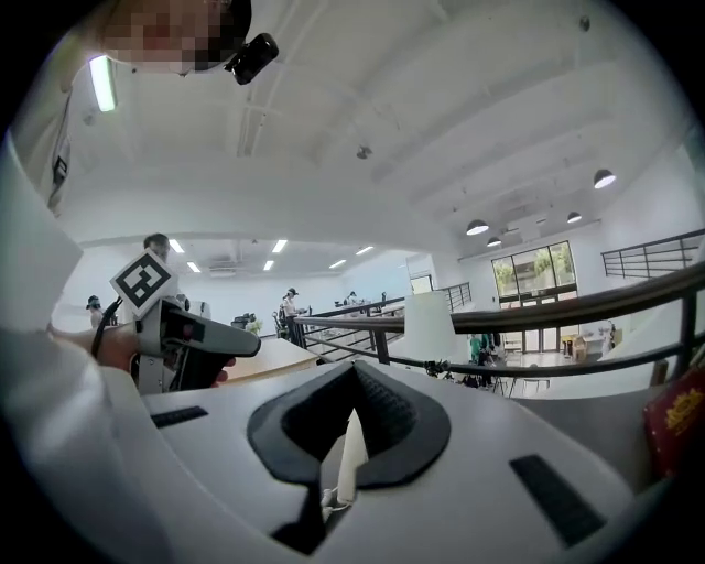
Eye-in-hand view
Question: is the camera less than 1.2 m away from the point at column 481, row 321
Answer: Yes

Question: Determine whether the point at column 282, row 215 is positioned at a distance of less than 1 m from the camera.
Answer: No

Question: distance camera the point at column 302, row 201
Answer: Around 2.50 m

Question: At what distance from the camera does the point at column 483, row 283 appear?
Answer: Around 5.60 m

Question: From the camera, how far is the point at column 388, row 179?
Answer: Around 3.31 m

Question: Estimate depth: the point at column 398, row 187.
Answer: Around 3.60 m

